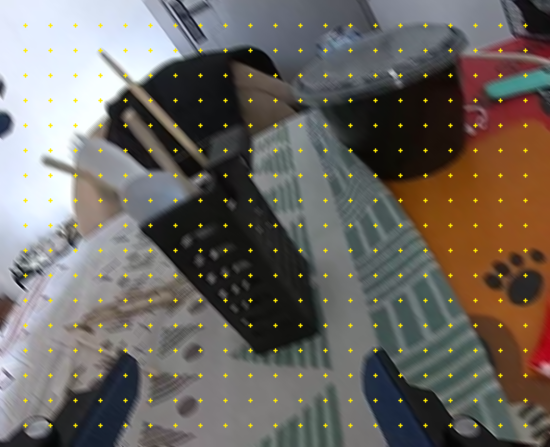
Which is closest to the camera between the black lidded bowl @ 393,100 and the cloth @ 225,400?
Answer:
the cloth
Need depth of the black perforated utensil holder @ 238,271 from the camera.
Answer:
19.5 cm
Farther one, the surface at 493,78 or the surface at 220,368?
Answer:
the surface at 493,78
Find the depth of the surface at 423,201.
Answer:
28.5 cm
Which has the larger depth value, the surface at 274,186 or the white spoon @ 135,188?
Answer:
the surface at 274,186
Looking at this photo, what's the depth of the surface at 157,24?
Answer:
145.8 cm
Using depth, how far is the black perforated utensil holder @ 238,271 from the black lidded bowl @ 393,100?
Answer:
16.9 cm
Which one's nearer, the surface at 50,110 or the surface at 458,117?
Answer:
the surface at 458,117
